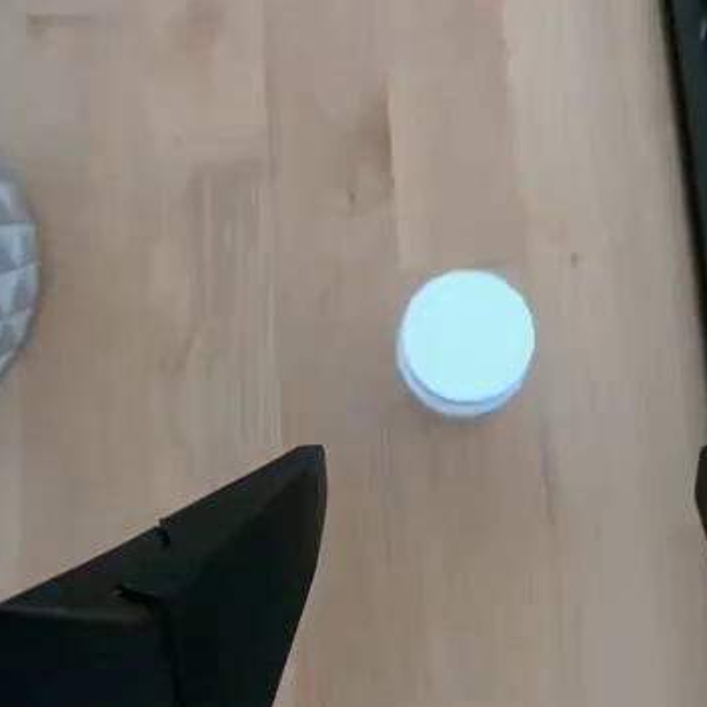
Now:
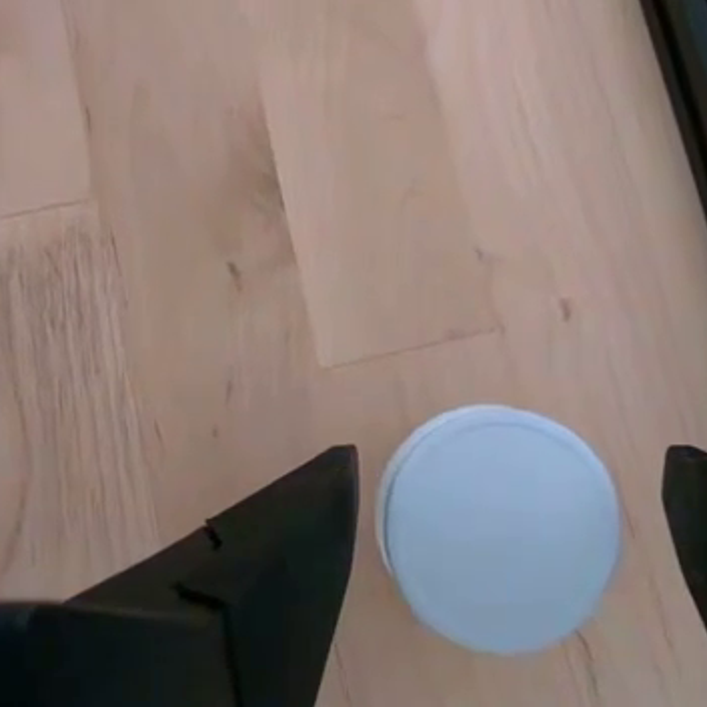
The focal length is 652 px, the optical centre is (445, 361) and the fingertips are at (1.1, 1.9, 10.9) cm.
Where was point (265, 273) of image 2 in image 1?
[372, 201]
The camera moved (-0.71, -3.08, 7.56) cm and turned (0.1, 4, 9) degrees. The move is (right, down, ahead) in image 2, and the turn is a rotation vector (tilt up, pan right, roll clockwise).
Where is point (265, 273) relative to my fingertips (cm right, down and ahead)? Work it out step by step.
Same point in image 1: (372, 201)
Lens distortion: small
Corrected for the turn = (372, 201) rotated by (-0.1, -4, -9) degrees = (301, 217)
Parallax in y = 217 - 273 = -56 px
Pixels from centre = 217 - 361 = -144 px
Depth = (focal length * move down - pixels from centre * move ahead) / parallax = (652 * (-3.08) - (-144) * 7.56) / (-56) = (-2008.16 - (-1088.64)) / (-56) = -919.52 / (-56) = 16.4 cm
Right of the camera = (x - centre x) * depth / focal length = (265 - 445) * 16.4 / 652 = -4.5 cm
Down from the camera = (y - centre y) * depth / focal length = (273 - 361) * 16.4 / 652 = -2.2 cm
From the fingertips = (right, down, depth) - fingertips = (-4.5, -2.2, 16.4) - (1.1, 1.9, 10.9) = (-5.6, -4.1, 5.5) cm
Is that point where the fingertips would close? no
